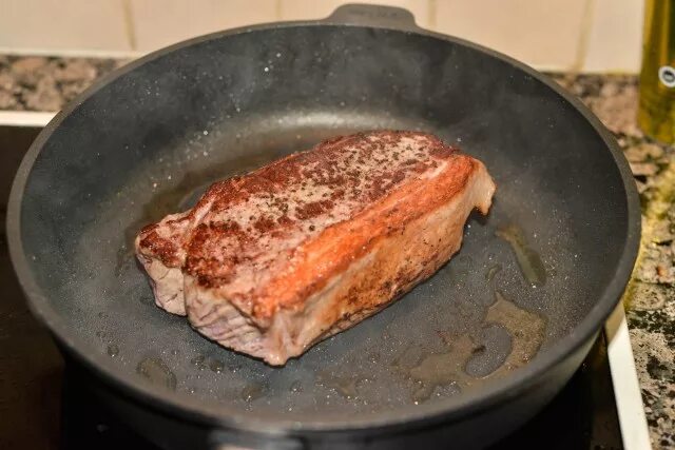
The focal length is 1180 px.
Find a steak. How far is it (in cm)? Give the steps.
Pixel: (313, 238)
Edges: (155, 298), (487, 175)
Apparent span = sqrt((487 - 155)**2 + (298 - 175)**2) = 354 px
Actual span ~ 17.4 cm
Depth = focal length * actual span / apparent span = 1180 * 17.4 / 354 = 58.0 cm
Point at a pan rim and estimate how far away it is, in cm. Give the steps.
Pixel: (365, 419)
Edges: (22, 282), (623, 288)
Apparent span = sqrt((623 - 22)**2 + (288 - 282)**2) = 601 px
Actual span ~ 24.6 cm
Depth = focal length * actual span / apparent span = 1180 * 24.6 / 601 = 48.3 cm
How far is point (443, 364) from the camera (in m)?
0.575
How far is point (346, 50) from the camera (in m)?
0.694
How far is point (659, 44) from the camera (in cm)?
67.5
